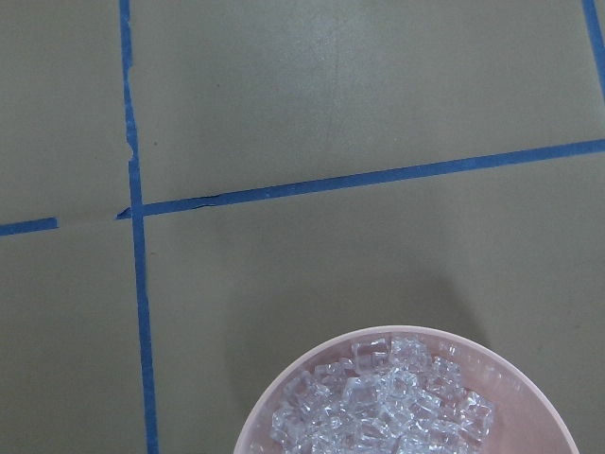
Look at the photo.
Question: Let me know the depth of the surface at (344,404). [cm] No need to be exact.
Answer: 29 cm

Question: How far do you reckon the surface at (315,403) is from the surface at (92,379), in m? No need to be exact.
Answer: 0.20 m

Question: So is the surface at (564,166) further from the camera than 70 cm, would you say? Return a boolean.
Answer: false

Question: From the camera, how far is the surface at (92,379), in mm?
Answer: 362 mm

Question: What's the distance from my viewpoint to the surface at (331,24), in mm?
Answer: 386 mm

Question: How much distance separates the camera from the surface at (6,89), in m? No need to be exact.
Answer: 0.40 m

